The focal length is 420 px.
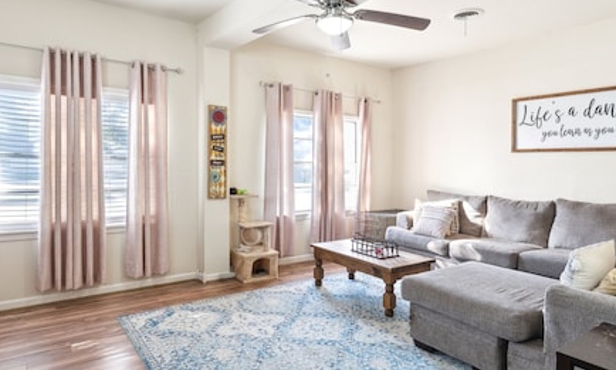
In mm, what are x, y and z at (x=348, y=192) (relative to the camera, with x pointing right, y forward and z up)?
(547, 5767, -101)

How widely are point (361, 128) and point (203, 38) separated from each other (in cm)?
246

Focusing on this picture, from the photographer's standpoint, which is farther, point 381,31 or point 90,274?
point 381,31

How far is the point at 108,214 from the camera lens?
3.85 m

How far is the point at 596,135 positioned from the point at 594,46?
86cm

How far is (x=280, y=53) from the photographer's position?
4995 mm

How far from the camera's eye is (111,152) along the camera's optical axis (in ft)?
12.6

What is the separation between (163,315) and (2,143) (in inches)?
75.3

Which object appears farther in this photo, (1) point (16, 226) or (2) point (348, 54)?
(2) point (348, 54)

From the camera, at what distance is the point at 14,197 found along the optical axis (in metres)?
3.37

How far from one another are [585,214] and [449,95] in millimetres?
2204

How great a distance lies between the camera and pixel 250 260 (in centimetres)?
432

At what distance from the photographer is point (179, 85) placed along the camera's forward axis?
13.9ft

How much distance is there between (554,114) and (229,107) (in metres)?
3.42

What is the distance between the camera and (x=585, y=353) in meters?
1.48

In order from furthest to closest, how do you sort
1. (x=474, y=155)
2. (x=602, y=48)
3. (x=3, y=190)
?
1. (x=474, y=155)
2. (x=602, y=48)
3. (x=3, y=190)

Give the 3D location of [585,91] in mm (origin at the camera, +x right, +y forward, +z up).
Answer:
(2728, 4268, 919)

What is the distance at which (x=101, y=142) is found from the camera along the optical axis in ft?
12.0

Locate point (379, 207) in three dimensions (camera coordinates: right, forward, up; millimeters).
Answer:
(1033, 6123, -334)

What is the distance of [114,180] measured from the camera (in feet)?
12.7

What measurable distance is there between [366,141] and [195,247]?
107 inches

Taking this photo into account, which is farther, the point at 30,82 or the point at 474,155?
the point at 474,155

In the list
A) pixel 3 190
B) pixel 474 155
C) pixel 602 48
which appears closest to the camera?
pixel 3 190
